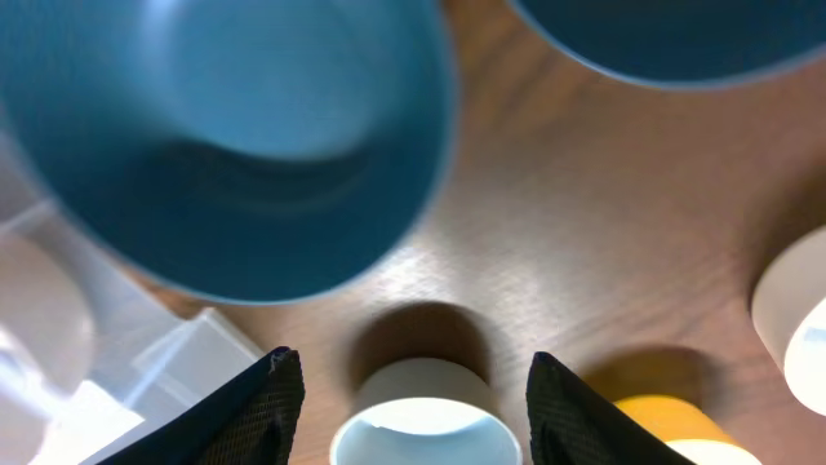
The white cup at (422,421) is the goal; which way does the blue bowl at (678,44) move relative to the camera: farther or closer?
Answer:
farther
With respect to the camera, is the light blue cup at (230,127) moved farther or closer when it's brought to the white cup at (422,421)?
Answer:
farther
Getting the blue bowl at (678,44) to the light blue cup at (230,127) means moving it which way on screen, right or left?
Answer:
left
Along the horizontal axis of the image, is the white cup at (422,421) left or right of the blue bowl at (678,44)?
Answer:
left
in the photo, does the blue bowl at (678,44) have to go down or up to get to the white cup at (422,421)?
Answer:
down
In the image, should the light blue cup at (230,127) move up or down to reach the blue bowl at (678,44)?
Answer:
up
